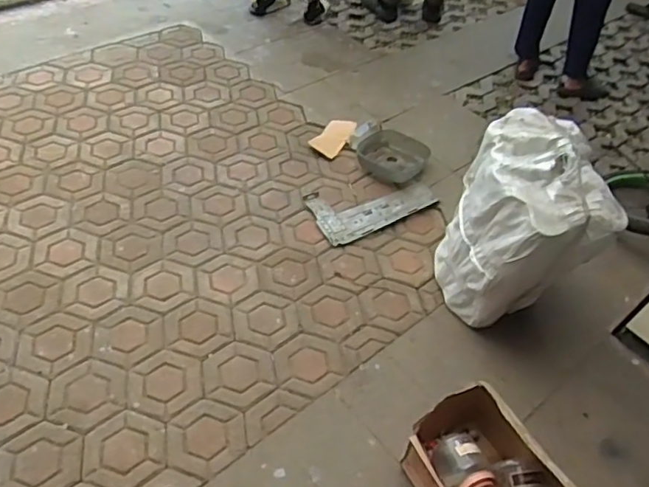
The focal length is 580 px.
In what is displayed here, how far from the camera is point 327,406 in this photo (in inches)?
62.89

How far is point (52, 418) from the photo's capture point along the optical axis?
1525mm

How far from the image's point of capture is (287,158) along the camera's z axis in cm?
230.5

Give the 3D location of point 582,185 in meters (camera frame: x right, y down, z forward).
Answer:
(0.664, -0.149, 1.486)

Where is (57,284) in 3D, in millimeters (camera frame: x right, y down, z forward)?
(-826, 127, 1804)

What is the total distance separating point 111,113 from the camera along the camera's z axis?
2421 mm

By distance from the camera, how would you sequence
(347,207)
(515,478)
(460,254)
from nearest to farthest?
(515,478)
(460,254)
(347,207)

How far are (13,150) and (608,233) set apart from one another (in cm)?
206.0

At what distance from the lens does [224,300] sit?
1829 mm

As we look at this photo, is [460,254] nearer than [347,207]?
Yes

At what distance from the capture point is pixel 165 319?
5.799ft

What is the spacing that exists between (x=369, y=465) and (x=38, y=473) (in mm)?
816

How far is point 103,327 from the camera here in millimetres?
1723

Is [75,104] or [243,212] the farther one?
[75,104]

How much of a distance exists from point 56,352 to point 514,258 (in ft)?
4.244

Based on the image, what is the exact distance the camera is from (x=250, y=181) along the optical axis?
220.4 cm

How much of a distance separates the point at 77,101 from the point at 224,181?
31.30 inches

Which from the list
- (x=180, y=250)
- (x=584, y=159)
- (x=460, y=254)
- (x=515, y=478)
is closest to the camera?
(x=515, y=478)

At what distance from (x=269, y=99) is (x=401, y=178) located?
778 millimetres

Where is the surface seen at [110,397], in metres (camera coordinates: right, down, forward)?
(-0.577, 0.416, 1.573)

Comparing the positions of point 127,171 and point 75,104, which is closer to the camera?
point 127,171

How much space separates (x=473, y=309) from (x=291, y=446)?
685 millimetres

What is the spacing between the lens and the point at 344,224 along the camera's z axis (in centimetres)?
208.6
